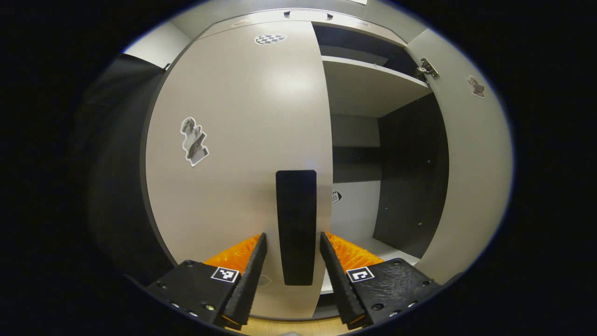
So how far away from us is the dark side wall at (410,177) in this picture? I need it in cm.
Its depth is about 28.1 cm.
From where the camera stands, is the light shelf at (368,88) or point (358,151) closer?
The light shelf at (368,88).
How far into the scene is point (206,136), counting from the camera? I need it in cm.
The camera is 14.3 cm from point (206,136).
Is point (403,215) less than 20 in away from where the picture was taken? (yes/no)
yes
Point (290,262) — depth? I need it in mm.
Roughly 136 mm from the viewpoint.
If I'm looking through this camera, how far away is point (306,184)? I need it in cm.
I'd say 14.0 cm.
